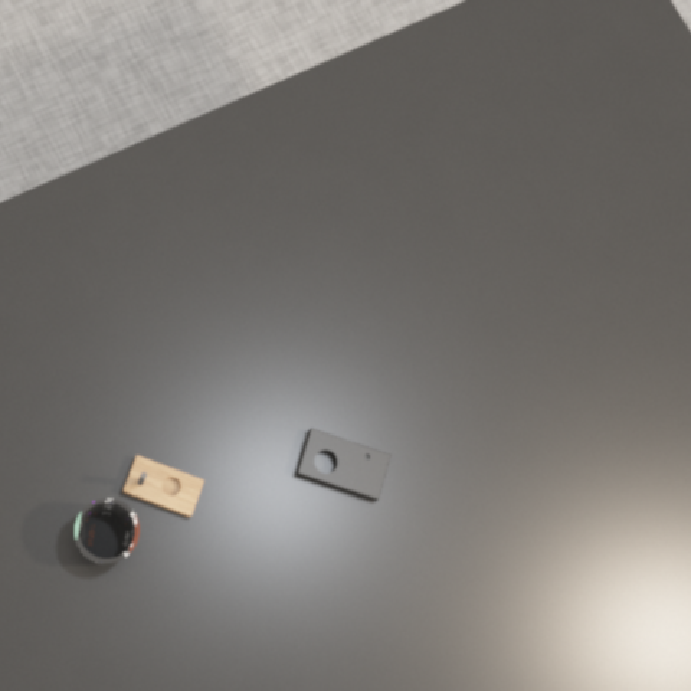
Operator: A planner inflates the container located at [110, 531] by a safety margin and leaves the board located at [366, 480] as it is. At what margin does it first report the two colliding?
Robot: 14 cm
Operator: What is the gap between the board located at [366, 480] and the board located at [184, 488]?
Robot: 8 cm
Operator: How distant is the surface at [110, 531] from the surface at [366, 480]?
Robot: 22 cm
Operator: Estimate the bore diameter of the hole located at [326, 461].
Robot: 2 cm
